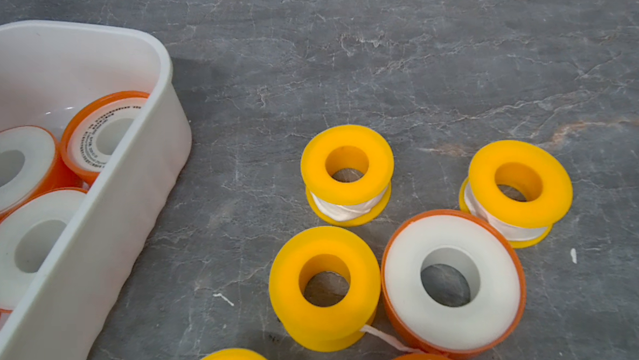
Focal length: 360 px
Of the white storage box at [26, 72] and the orange-rimmed roll at [449, 238], which lies nearer to the camera?
=> orange-rimmed roll
From this photo, how wide is the orange-rimmed roll at [449, 238] in cm? Leave out the unit.
=> 7.3
Guess how far the white-faced orange roll at [11, 167] is from the lens. In cm, please. Leave out the unit.
=> 23.9
